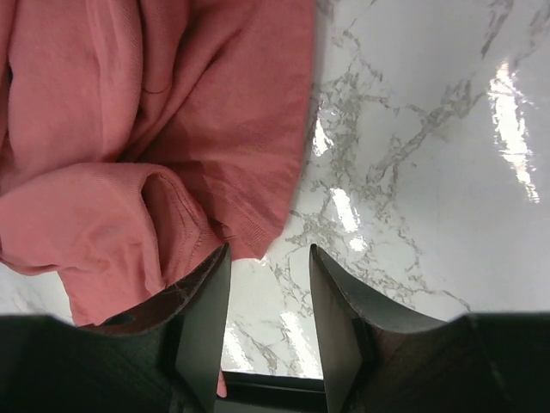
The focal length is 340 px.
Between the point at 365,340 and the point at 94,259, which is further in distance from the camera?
the point at 94,259

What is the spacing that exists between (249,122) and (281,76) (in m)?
0.028

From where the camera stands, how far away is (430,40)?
0.428 feet

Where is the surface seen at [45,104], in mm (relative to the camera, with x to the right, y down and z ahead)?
(-138, -62, 201)

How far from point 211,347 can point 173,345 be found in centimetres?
4.0

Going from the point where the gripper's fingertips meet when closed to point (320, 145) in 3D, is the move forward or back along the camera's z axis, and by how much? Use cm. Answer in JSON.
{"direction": "forward", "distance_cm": 1.9}

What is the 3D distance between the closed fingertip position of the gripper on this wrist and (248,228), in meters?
0.048

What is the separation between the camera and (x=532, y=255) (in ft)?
0.479

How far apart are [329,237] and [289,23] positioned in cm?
10.8

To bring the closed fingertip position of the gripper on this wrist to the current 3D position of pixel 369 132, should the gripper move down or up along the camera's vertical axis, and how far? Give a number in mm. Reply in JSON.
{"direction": "up", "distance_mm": 55}

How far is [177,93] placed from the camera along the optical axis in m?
0.171

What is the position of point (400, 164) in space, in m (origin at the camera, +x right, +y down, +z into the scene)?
(0.059, -0.020, 0.155)

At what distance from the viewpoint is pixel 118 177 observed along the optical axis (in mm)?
166

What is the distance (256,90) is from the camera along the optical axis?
16.2cm

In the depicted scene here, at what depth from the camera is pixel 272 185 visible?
181 millimetres

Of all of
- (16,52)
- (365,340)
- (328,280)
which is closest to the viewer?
(365,340)

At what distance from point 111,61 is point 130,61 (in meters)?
0.016

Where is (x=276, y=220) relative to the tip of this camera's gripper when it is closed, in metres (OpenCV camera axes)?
(0.004, -0.013, 0.040)

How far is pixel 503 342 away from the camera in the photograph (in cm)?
3.2

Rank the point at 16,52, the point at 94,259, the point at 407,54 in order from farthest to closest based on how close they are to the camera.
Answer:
the point at 94,259 → the point at 16,52 → the point at 407,54

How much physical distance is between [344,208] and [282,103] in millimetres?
62

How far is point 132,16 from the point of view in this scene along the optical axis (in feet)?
0.440

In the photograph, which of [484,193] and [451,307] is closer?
[484,193]

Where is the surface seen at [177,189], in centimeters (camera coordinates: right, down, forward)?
(-5.1, -0.9, 17.8)

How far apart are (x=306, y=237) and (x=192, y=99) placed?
98 mm

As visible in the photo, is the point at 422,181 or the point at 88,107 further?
the point at 88,107

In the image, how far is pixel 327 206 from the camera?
18.0 centimetres
